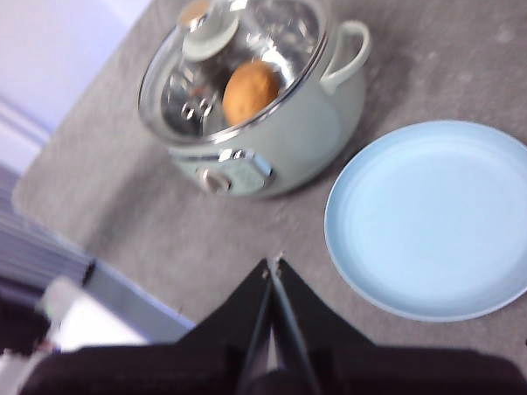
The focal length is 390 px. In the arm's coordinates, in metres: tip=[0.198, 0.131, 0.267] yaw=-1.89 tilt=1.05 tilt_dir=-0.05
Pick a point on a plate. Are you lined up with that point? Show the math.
Plate: pixel (437, 215)
Where the gripper would land if it went straight down: (401, 392)
Gap right in the picture ~ 0.063 m
Gap up in the picture ~ 0.146 m
Picture right, in the arm's axes = (cos(yaw), sin(yaw)) = (cos(-1.89), sin(-1.89)) = (-0.314, -0.949)
Picture up, in the arm's axes = (-sin(yaw), cos(yaw)) = (0.949, -0.314)
Move = gap right * picture right + gap up * picture up = 0.063 * (-0.314, -0.949) + 0.146 * (0.949, -0.314) = (0.119, -0.106) m
Goal = tip + move = (0.198, 0.131) + (0.119, -0.106) = (0.317, 0.025) m
Distance to move = sqrt(0.119**2 + (-0.106)**2) = 0.159 m
Lined up (within 0.02 m)? 0.159 >= 0.02, so no
